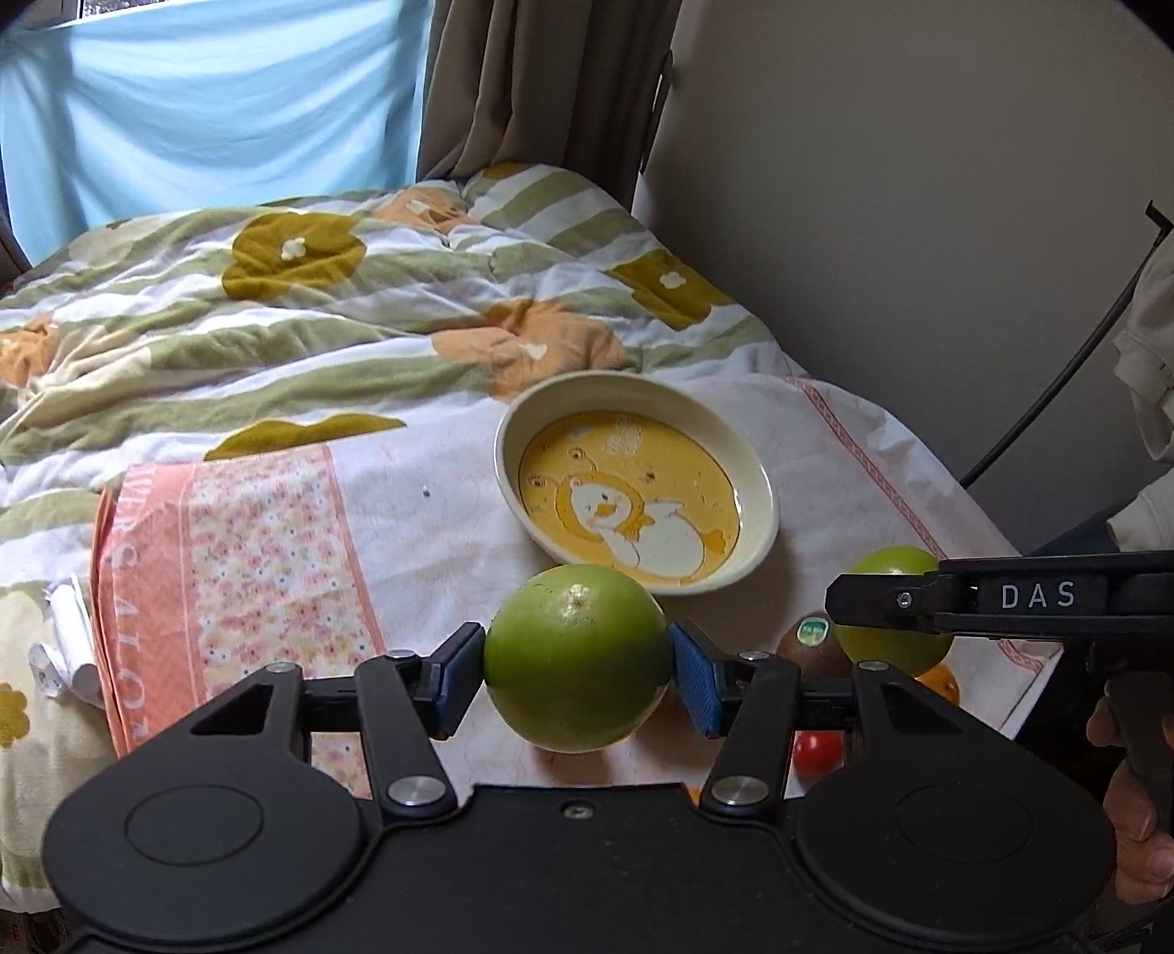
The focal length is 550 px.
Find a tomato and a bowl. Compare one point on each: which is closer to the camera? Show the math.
Tomato: at (817, 753), depth ≈ 26.7 cm
Bowl: at (621, 492), depth ≈ 38.5 cm
Comparison: 26.7 < 38.5
Answer: tomato
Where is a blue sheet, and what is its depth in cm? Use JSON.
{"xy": [254, 100], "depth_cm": 88.1}
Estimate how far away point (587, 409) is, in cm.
42.7
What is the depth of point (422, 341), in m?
0.720
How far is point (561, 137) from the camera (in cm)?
113.1
